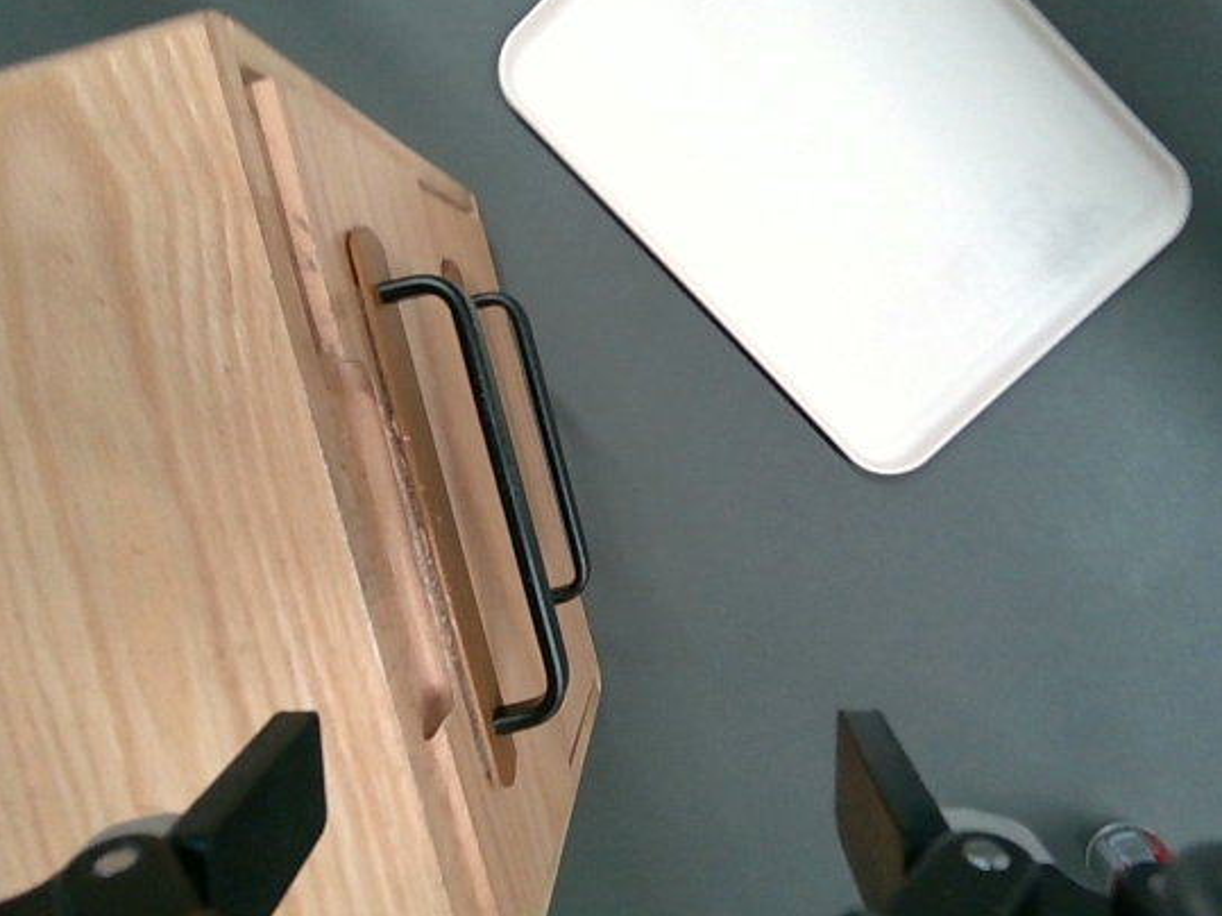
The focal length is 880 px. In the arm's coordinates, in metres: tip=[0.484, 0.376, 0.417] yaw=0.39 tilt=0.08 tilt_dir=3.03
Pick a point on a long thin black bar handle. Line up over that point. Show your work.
Long thin black bar handle: pixel (520, 715)
Where the gripper would land: (658, 447)
Offset right in the picture ≈ -0.041 m
Offset up in the picture ≈ -0.063 m
Picture right, in the arm's axes = (cos(yaw), sin(yaw)) = (cos(0.39), sin(0.39)) = (0.925, 0.380)
Picture up, in the arm's axes = (-sin(yaw), cos(yaw)) = (-0.380, 0.925)
Move = offset right × picture right + offset up × picture up = -0.041 × (0.925, 0.380) + (-0.063) × (-0.380, 0.925) = (-0.014, -0.074) m
New position = tip + move = (0.484, 0.376) + (-0.014, -0.074) = (0.470, 0.302) m
Distance to move = √((-0.014)² + (-0.074)²) = 0.075 m
Lined up before the move (within 0.02 m)? 0.075 ≥ 0.02, so no
